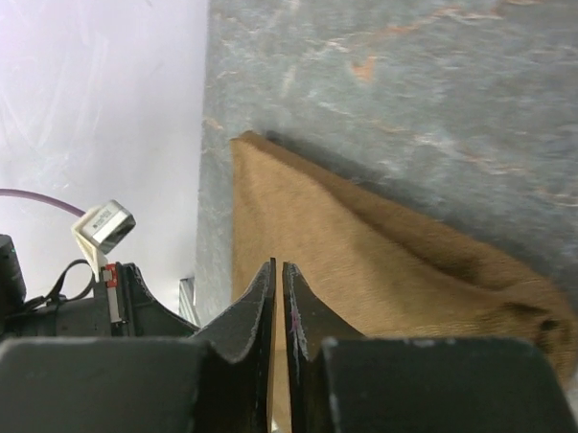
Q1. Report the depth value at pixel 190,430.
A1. ~3.8 cm

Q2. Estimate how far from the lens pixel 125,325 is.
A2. ~31.2 cm

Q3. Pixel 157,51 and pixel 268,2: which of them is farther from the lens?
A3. pixel 157,51

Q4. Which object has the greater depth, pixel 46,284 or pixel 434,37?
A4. pixel 46,284

